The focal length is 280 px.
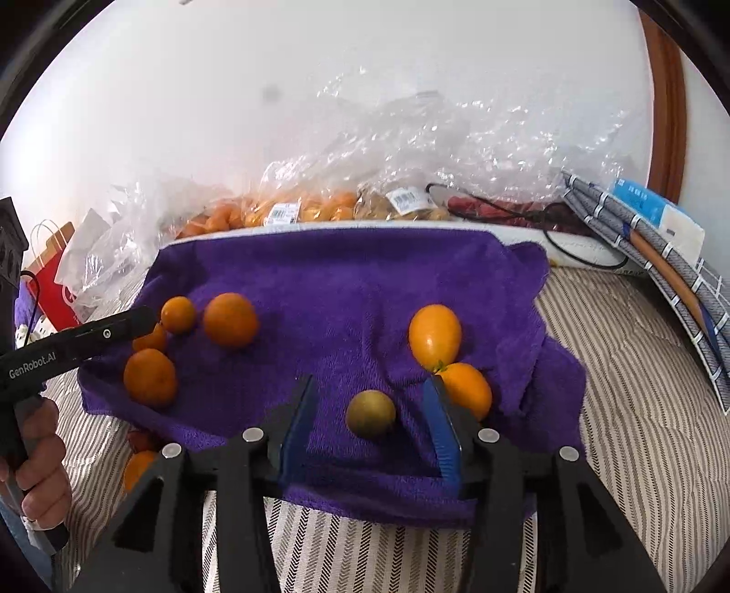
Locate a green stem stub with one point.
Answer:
[438,369]

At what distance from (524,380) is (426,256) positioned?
0.14 meters

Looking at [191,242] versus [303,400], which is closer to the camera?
[303,400]

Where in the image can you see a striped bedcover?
(616, 388)

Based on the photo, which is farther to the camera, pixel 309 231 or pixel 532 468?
pixel 309 231

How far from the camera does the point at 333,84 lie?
29.7cm

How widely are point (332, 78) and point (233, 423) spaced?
420mm

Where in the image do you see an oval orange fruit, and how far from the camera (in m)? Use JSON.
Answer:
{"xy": [435, 336], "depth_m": 0.152}

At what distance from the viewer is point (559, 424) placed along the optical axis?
95 mm

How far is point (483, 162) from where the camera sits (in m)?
0.29

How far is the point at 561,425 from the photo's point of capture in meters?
0.09

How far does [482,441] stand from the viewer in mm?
71

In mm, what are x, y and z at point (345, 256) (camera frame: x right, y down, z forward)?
(-23, -49, 255)

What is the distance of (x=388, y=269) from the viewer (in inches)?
9.52

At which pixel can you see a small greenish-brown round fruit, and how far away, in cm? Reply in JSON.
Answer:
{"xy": [371, 414], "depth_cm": 12.7}

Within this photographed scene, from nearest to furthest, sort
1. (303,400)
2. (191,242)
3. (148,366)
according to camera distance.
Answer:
(303,400) < (148,366) < (191,242)

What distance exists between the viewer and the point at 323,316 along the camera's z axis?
0.687 feet

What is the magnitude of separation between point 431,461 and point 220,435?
4.74 inches

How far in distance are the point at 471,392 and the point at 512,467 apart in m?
0.07

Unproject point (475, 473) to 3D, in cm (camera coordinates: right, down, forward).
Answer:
(2.8, 4.3, 6.1)

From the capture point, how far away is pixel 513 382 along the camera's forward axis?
12.4cm
